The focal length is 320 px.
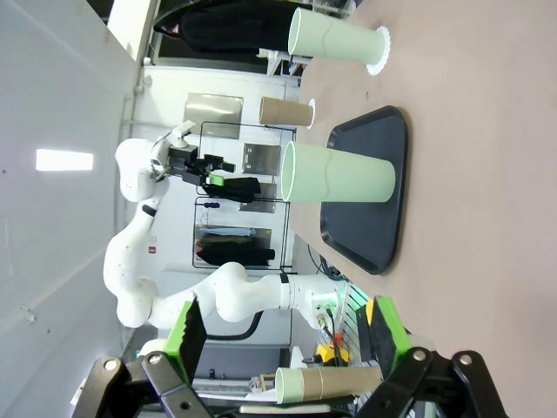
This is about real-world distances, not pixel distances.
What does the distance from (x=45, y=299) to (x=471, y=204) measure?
2.92m

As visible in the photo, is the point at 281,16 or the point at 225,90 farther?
the point at 225,90

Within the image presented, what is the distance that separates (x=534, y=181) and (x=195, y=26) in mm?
2482

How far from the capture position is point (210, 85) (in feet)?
13.74

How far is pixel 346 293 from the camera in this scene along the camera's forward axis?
0.92 m

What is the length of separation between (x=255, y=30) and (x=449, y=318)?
7.571 feet

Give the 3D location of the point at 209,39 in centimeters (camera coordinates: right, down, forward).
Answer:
(-57.4, -136.9, 214.5)

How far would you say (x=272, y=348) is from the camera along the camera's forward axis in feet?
15.60

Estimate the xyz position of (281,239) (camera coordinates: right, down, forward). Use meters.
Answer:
(-0.026, 0.309, 4.302)

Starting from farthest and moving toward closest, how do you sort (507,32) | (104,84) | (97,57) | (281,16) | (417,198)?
1. (104,84)
2. (97,57)
3. (281,16)
4. (417,198)
5. (507,32)

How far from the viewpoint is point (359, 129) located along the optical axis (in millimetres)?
585

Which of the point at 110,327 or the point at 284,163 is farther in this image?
the point at 110,327

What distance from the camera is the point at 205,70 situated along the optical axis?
417.5 cm

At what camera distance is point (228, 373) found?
4.62 metres

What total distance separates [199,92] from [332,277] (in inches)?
156.20

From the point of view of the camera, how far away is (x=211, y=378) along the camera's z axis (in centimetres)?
454.7

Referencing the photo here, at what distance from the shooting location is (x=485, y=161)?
269 mm

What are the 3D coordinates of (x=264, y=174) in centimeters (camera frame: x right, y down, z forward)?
(-26.5, -57.3, 431.0)

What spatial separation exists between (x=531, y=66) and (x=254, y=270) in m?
4.15

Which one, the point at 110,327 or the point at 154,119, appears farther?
the point at 154,119

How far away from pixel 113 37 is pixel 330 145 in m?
3.50

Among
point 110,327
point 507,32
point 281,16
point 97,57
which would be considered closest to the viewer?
point 507,32

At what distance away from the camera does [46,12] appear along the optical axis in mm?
1507
